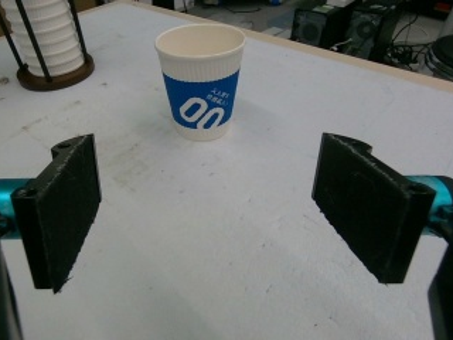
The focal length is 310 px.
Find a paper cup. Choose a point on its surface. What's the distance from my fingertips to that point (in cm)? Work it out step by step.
Where the fingertips would meet: pixel (207, 187), depth ≈ 11.2 cm
Paper cup: pixel (203, 77), depth ≈ 25.4 cm
Forward = object depth − fingertip depth = 25.4 − 11.2 = 14.2 cm
Right of the fingertips ≈ 0.8 cm
Down from the fingertips ≈ -8.3 cm
Straight-line distance = √(forward² + right² + down²) = √(14.2² + 0.8² + (-8.3)²) = 16.5 cm
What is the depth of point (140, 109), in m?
0.361
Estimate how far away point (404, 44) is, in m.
1.765
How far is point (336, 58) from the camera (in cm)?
42.4
